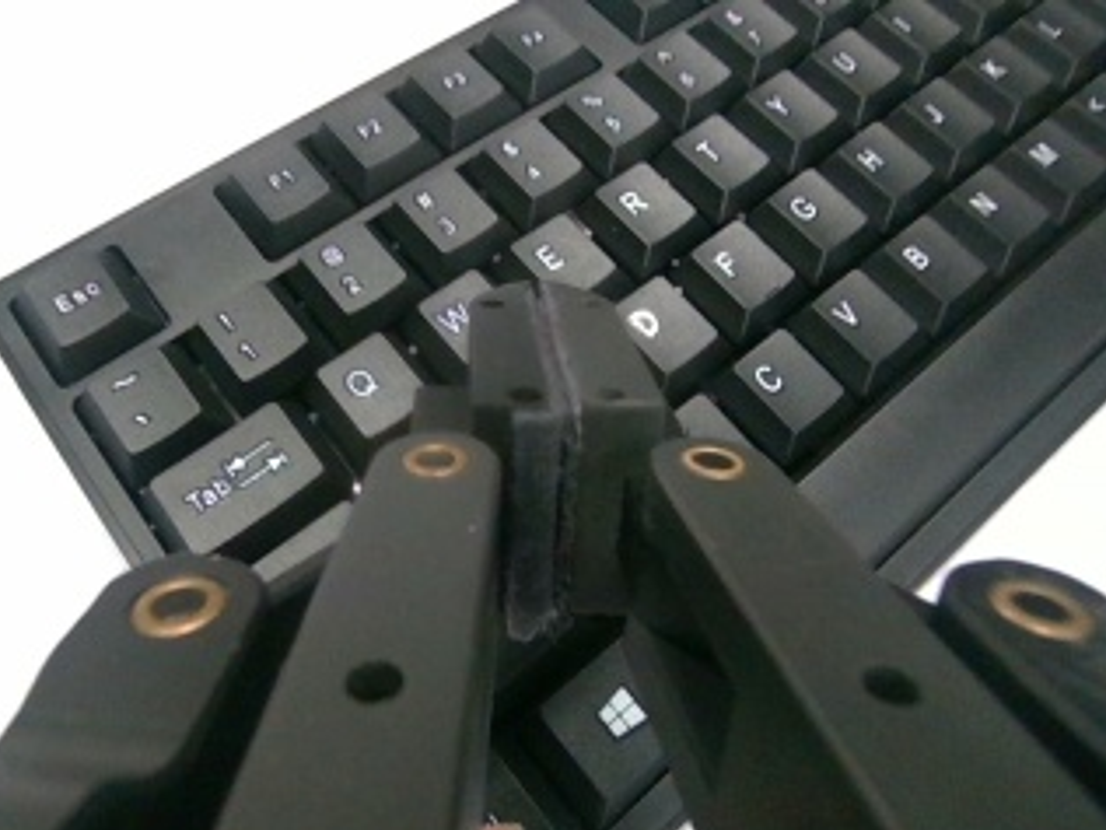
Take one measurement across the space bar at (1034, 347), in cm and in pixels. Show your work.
Physical span ≈ 1.6 cm
Edge pixels: (994, 304), (1066, 381)
Span in the image = √((1066 - 994)² + (381 - 304)²) = 105 px
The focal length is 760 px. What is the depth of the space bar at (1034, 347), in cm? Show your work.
Distance from the camera = focal length · physical span / span in the image = 760 · 1.6 / 105 = 11.6 cm
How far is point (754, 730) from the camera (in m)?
0.059
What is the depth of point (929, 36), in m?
0.149
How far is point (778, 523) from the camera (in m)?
0.069
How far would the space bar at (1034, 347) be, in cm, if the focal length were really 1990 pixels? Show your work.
Distance from the camera = focal length · physical span / span in the image = 1990 · 1.6 / 105 = 30.3 cm
